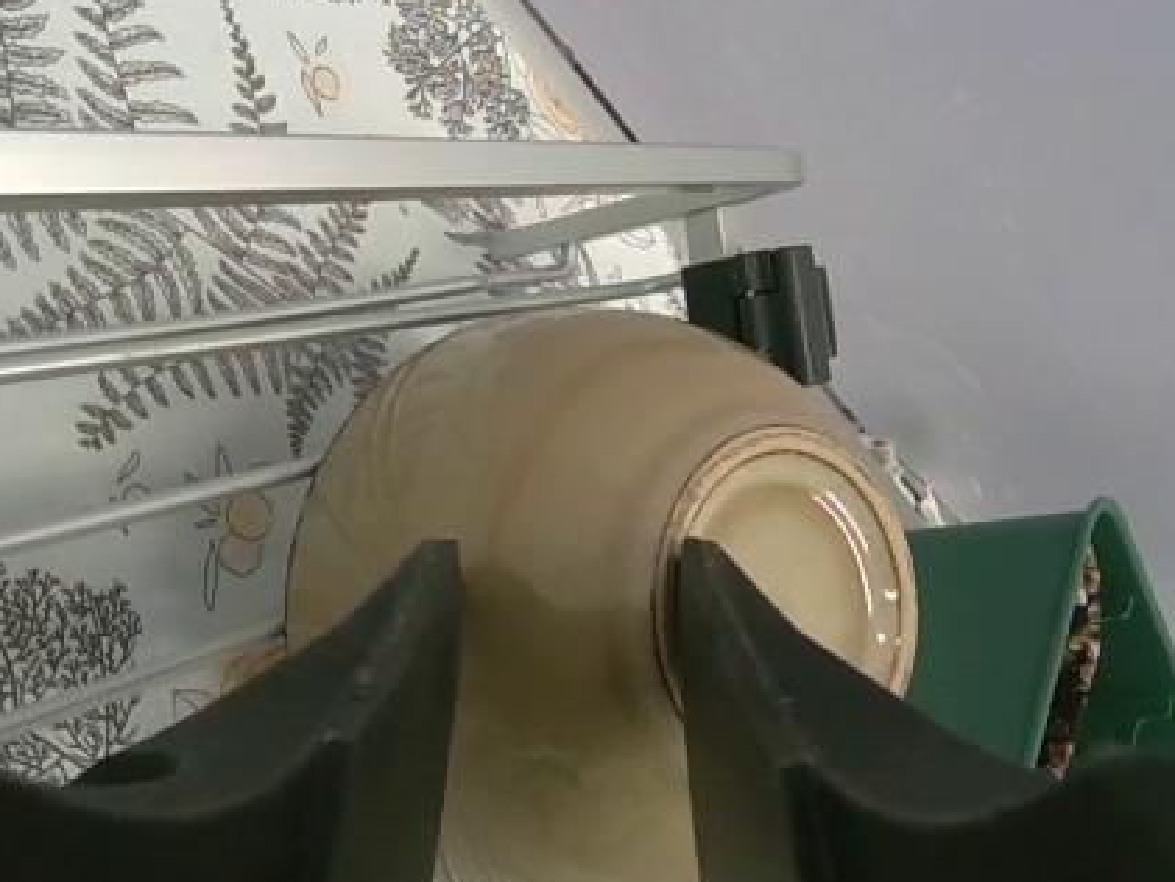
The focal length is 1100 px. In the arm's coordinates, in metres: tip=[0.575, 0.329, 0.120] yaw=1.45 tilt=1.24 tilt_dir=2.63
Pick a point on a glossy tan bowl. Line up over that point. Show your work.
Glossy tan bowl: at (581, 439)
Where the gripper would land: (568, 563)
Gap right in the image ≈ -0.004 m
Gap up in the image ≈ 0.016 m
Image right, in the arm's axes = (cos(yaw), sin(yaw)) = (cos(1.45), sin(1.45)) = (0.121, 0.993)
Image up, in the arm's axes = (-sin(yaw), cos(yaw)) = (-0.993, 0.121)
Move = gap right * image right + gap up * image up = -0.004 * (0.121, 0.993) + 0.016 * (-0.993, 0.121) = (-0.016, -0.002) m
New position = tip + move = (0.575, 0.329) + (-0.016, -0.002) = (0.559, 0.327) m
Length of the move = sqrt((-0.016)^2 + (-0.002)^2) = 0.016 m
Lined up before the move (within 0.02 m)? 0.016 < 0.02, so yes
